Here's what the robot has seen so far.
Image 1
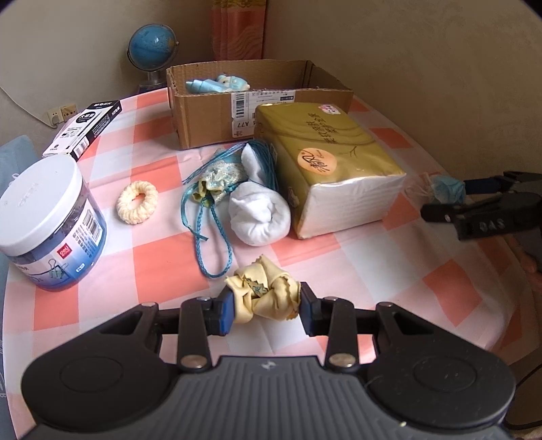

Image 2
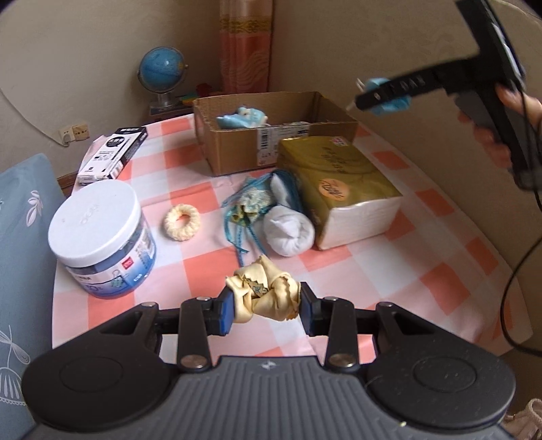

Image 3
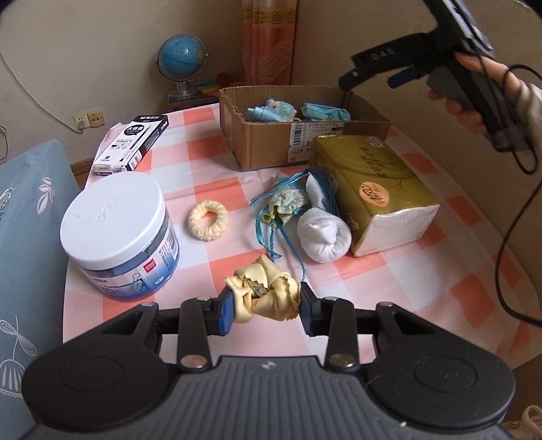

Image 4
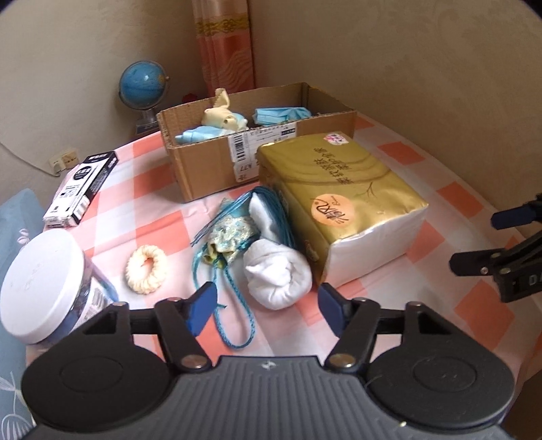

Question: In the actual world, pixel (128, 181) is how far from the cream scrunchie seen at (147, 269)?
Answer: 17.1 cm

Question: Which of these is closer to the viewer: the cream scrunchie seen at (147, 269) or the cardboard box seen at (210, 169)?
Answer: The cream scrunchie

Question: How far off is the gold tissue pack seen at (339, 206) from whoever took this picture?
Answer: 16.5 cm

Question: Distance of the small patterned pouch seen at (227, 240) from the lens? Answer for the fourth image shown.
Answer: 20.1 cm

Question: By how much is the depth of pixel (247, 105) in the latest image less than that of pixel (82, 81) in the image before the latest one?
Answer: 45.8 cm

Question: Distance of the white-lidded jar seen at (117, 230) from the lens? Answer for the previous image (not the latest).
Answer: 16.2 cm

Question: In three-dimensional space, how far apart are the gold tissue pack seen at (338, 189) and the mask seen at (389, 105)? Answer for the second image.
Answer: 9.8 cm

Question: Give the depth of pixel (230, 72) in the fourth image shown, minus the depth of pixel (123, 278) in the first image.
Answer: 55.1 cm

